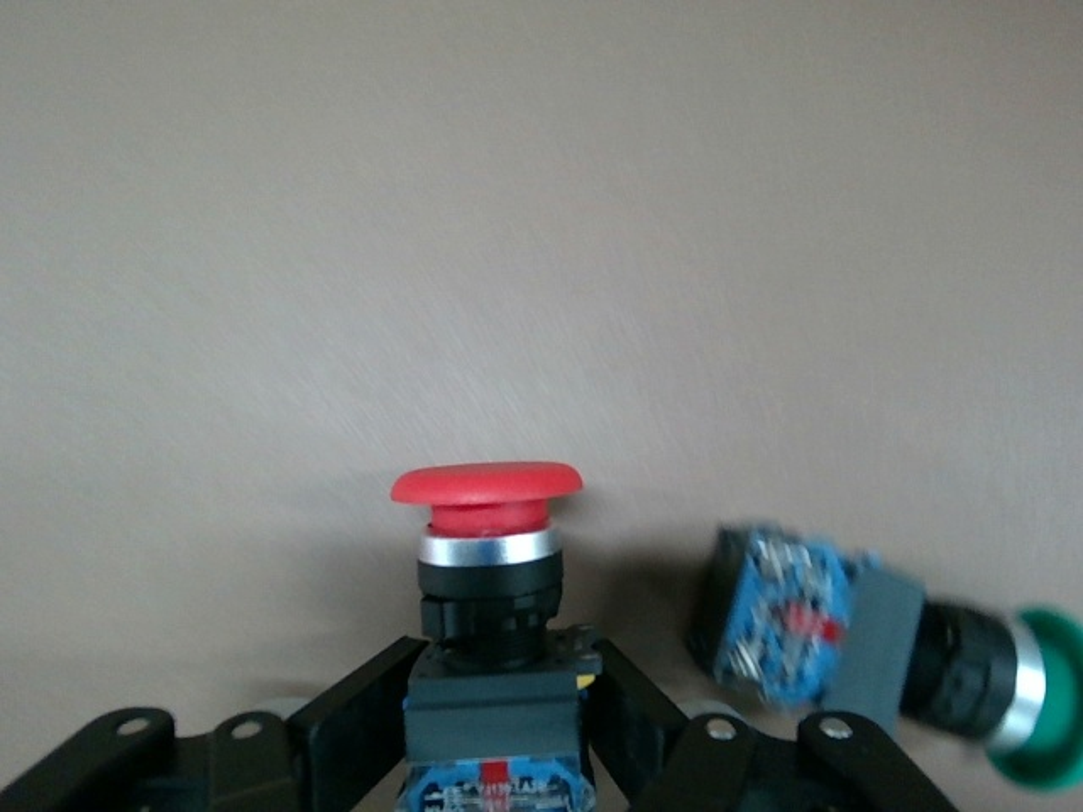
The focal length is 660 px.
Query: How long is the red cap at <483, 499> please?
Result: 31 mm
Query: How wide must the gripper open to fit around the red cap at <483, 499>?
Result: 14 mm
Query: Tell me the distance from the camera to the red cap at <483, 499>.
Result: 126 mm
